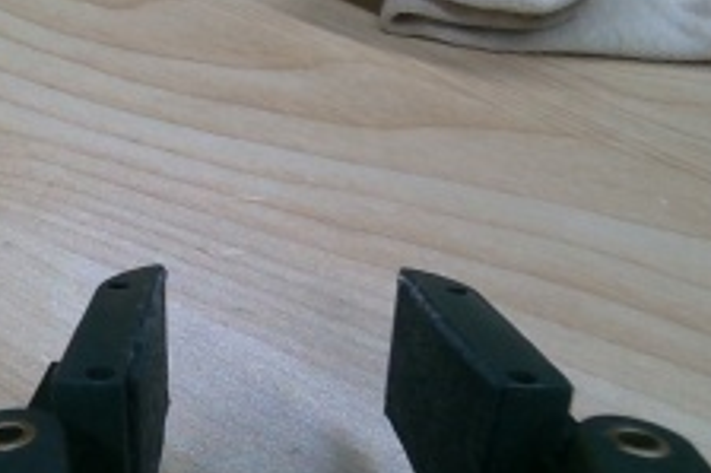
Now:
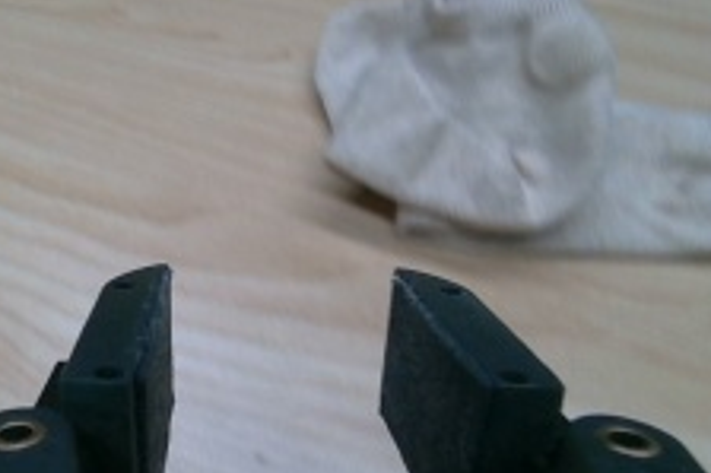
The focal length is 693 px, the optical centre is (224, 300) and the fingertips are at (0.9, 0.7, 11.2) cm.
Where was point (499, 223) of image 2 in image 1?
[502, 4]
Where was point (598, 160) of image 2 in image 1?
out of view
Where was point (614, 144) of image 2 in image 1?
out of view
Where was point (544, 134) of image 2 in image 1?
out of view
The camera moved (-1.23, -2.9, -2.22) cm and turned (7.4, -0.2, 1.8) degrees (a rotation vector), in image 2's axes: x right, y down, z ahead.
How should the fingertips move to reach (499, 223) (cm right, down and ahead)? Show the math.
In image 1: (502, 4)
Lens distortion: small
With the camera's turn undone = (502, 4) rotated by (-7.4, 0.2, -1.8) degrees = (484, 96)
Disparity in y = 96 − 223 = -127 px
Pixels from centre = 96 − 300 = -204 px
Depth = (focal length × move down − pixels from centre × move ahead) / disparity = (693 × (-2.9) − (-204) × (-2.22)) / (-127) = (-2009.7 − 452.88) / (-127) = -2462.58 / (-127) = 19.4 cm
Right of the camera = (x − centre x) × depth / focal length = (499 − 224) × 19.4 / 693 = 7.7 cm
Down from the camera = (y − centre y) × depth / focal length = (223 − 300) × 19.4 / 693 = -2.2 cm
Offset = (right, down, depth) − fingertips = (7.7, -2.2, 19.4) − (0.9, 0.7, 11.2) = (6.8, -2.9, 8.2) cm
Between the fingers? no
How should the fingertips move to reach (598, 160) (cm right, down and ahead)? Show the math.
In image 1: out of view, so can't triangulate
Estimated depth ≈ 19.5 cm
Right of the camera = (x − centre x) × depth / focal length = (598 − 224) × 19.5 / 693 = 10.5 cm
Down from the camera = (y − centre y) × depth / focal length = (160 − 300) × 19.5 / 693 = -3.9 cm
Offset = (right, down, depth) − fingertips = (10.5, -3.9, 19.5) − (0.9, 0.7, 11.2) = (9.6, -4.6, 8.3) cm
Between the fingers? no
